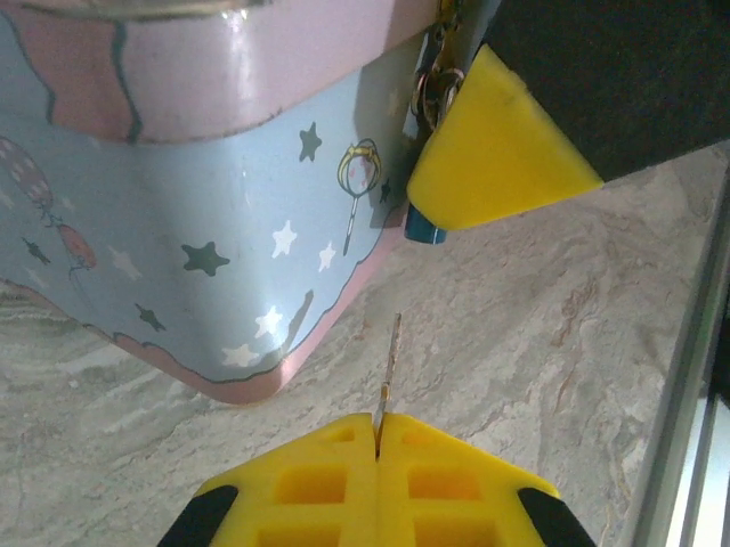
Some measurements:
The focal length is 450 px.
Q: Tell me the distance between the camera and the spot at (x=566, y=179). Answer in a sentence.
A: I'd say 8.7 centimeters.
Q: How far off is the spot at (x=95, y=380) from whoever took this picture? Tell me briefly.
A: Roughly 15.2 centimeters from the viewpoint.
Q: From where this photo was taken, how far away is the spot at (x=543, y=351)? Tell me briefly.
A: About 25.6 centimeters from the camera.
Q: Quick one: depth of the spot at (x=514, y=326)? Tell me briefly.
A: Depth: 25.4 centimeters.
